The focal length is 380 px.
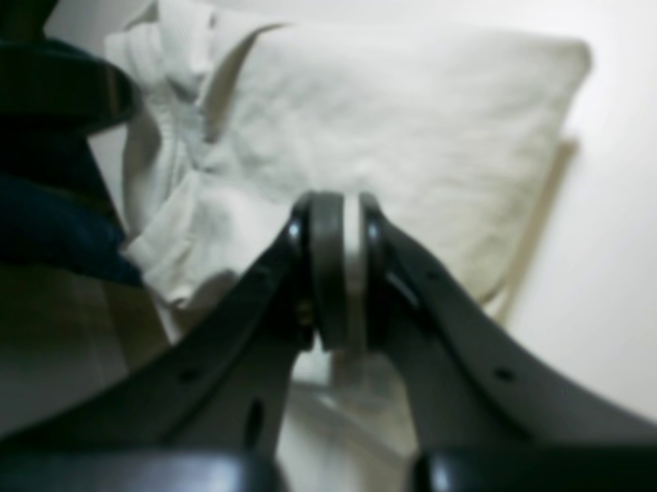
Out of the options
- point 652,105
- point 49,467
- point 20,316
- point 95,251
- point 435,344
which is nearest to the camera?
point 49,467

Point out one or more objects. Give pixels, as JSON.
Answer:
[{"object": "t-shirt", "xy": [390, 123]}]

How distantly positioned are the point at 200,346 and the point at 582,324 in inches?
5.98

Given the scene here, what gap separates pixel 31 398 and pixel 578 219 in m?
1.65

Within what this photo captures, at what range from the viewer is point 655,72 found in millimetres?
148

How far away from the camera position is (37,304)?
58.04 inches

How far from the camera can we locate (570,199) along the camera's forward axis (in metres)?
0.16

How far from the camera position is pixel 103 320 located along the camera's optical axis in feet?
5.32

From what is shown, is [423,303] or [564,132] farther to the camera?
[564,132]

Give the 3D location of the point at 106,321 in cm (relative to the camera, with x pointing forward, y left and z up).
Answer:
(162.8, 93.1, -31.9)

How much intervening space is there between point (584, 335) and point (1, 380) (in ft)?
5.39

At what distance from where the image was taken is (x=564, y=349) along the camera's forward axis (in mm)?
151

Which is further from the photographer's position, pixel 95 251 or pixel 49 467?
pixel 95 251

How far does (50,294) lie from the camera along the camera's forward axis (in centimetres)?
152.9

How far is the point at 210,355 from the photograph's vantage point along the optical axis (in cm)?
6.4

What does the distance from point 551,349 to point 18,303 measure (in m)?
1.77

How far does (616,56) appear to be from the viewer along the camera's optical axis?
0.16m

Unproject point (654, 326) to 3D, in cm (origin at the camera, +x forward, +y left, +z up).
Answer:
(13.6, -12.6, -3.1)
